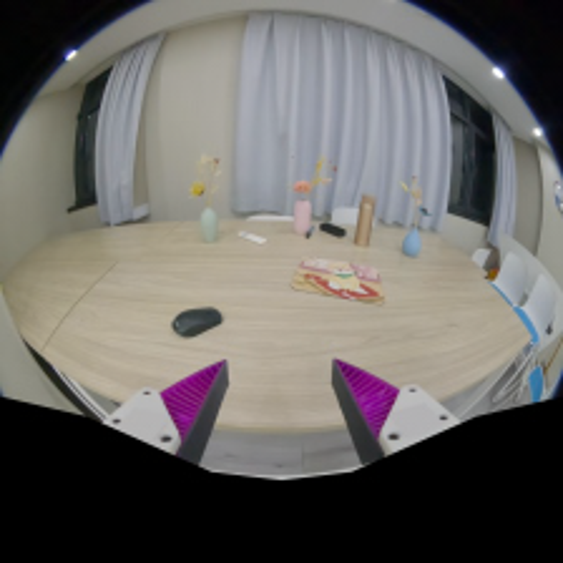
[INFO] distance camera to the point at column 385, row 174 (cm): 132.3
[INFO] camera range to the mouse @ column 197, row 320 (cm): 41.1
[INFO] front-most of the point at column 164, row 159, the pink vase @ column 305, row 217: pink vase @ column 305, row 217
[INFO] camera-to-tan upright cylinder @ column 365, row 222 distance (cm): 80.4
